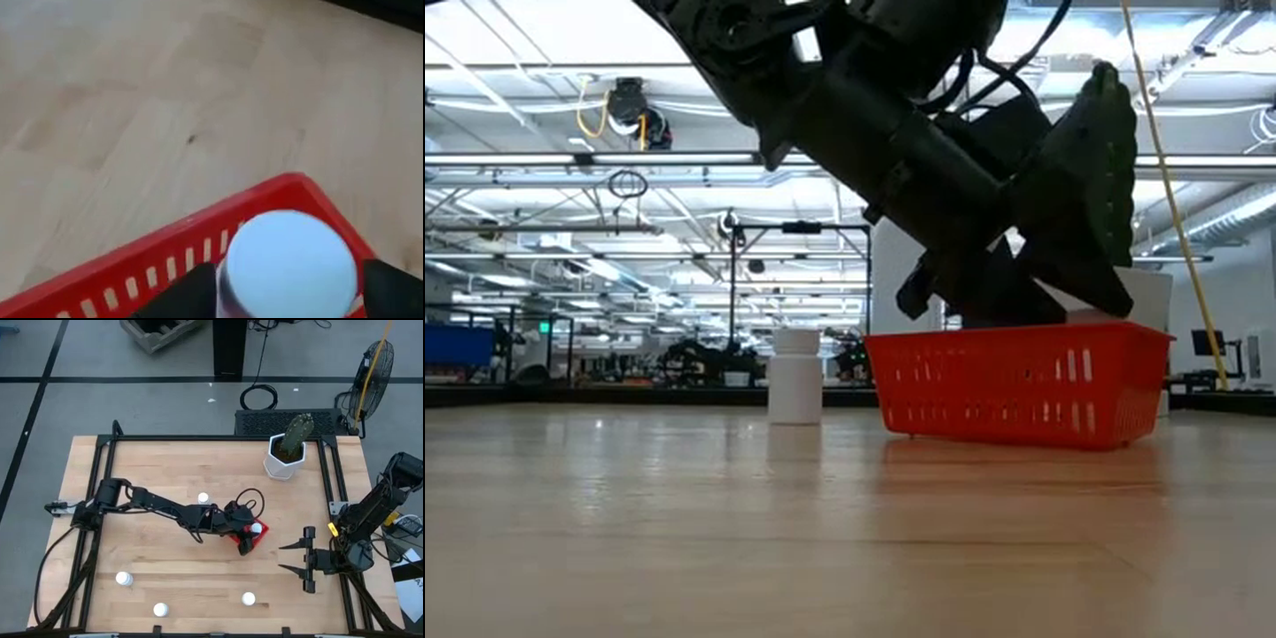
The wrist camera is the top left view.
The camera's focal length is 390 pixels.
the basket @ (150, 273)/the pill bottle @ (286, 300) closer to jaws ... The pill bottle.
